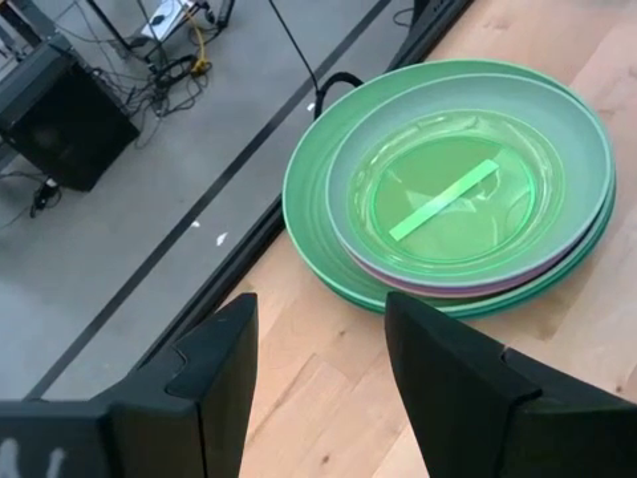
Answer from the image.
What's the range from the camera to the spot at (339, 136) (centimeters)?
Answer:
Around 41 cm.
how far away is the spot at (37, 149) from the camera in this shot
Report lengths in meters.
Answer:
Around 1.97 m.
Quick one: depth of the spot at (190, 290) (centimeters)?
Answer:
Around 159 cm.
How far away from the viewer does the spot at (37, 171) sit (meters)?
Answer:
Around 2.42 m.
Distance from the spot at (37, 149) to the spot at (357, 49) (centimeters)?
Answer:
Around 161 cm.
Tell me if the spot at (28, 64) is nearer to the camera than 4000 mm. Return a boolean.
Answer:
True
